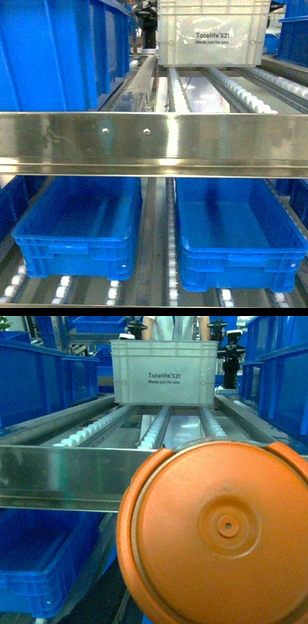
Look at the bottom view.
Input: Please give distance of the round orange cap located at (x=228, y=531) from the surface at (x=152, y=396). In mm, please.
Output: 953 mm
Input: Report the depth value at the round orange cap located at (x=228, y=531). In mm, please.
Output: 67 mm
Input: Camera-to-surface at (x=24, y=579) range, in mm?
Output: 659 mm
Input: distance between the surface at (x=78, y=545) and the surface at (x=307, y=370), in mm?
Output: 791 mm
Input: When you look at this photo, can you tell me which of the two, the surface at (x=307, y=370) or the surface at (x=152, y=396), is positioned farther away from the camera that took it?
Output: the surface at (x=152, y=396)
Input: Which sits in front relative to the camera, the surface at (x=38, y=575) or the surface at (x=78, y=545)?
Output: the surface at (x=38, y=575)
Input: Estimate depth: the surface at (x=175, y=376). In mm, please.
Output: 938 mm
